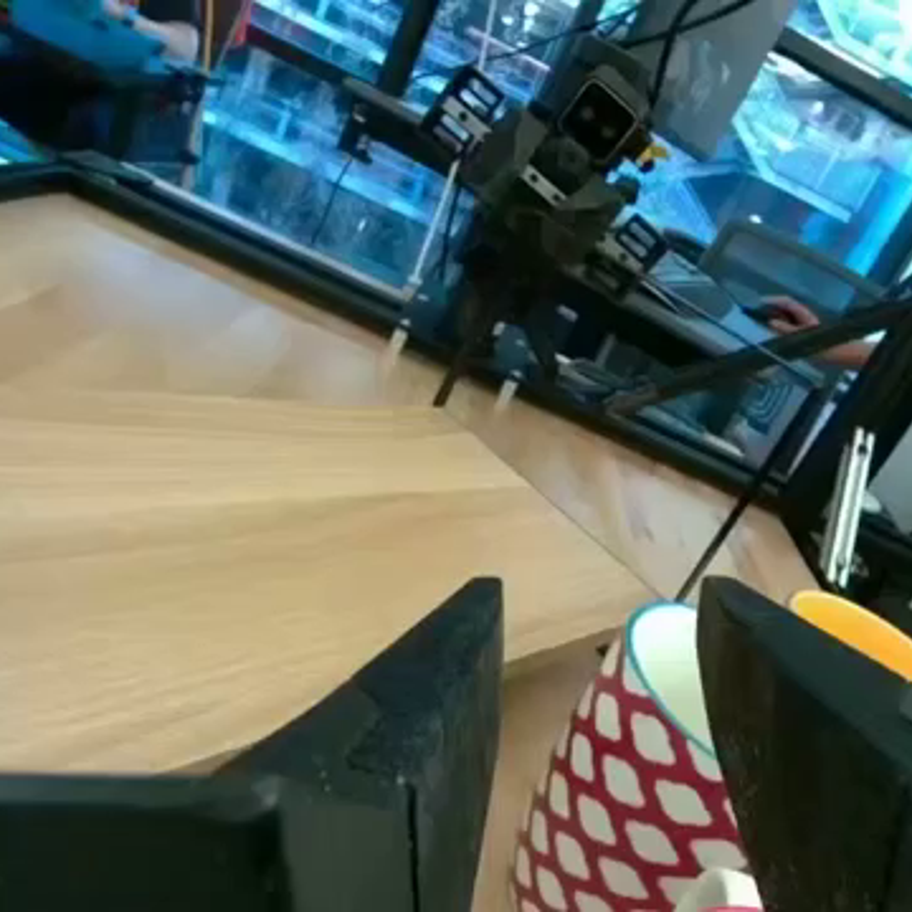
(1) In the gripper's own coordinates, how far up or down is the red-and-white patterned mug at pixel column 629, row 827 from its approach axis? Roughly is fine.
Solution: down by 5in
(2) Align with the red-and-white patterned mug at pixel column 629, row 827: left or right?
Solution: right
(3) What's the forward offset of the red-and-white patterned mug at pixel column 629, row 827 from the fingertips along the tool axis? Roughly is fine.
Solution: 4in
